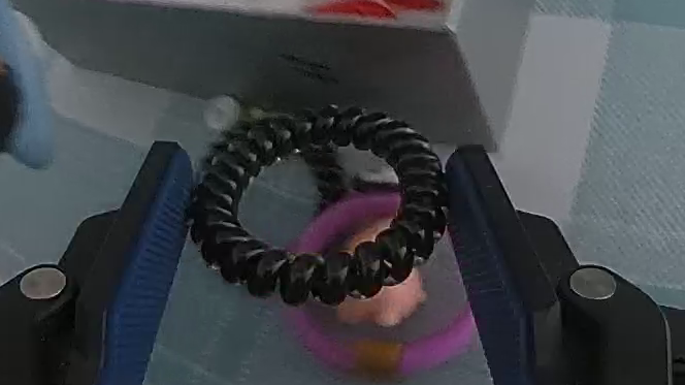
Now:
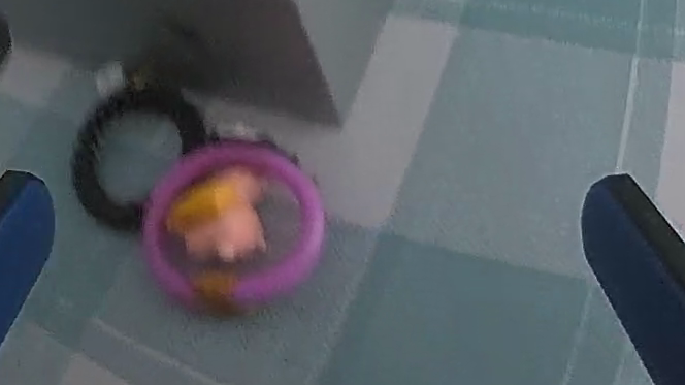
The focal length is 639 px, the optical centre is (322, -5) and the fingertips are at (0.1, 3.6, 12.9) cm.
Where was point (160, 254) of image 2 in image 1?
[306, 317]
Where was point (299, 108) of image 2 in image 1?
[450, 133]
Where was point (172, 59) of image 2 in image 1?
[295, 87]
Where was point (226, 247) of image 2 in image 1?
[385, 309]
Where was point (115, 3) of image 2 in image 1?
[222, 30]
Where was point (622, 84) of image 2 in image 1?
out of view
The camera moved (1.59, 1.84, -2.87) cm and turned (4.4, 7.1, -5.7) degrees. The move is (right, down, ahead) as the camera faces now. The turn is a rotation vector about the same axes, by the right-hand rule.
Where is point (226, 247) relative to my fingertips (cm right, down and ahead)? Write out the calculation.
Same point in image 1: (385, 309)
Lens distortion: too large to triangulate
Depth by eye ≈ 15.7 cm
Right of the camera ≈ -2.5 cm
Down from the camera ≈ 6.6 cm
From the fingertips = (right, down, depth) - fingertips = (-2.5, 6.6, 15.7) - (0.1, 3.6, 12.9) = (-2.6, 3.0, 2.8) cm
Between the fingers? no
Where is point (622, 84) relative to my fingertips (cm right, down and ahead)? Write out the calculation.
Same point in image 1: out of view, so can't triangulate
Depth by eye ≈ 18.2 cm
Right of the camera ≈ 9.4 cm
Down from the camera ≈ 2.8 cm
From the fingertips = (right, down, depth) - fingertips = (9.4, 2.8, 18.2) - (0.1, 3.6, 12.9) = (9.3, -0.8, 5.3) cm
Between the fingers? no
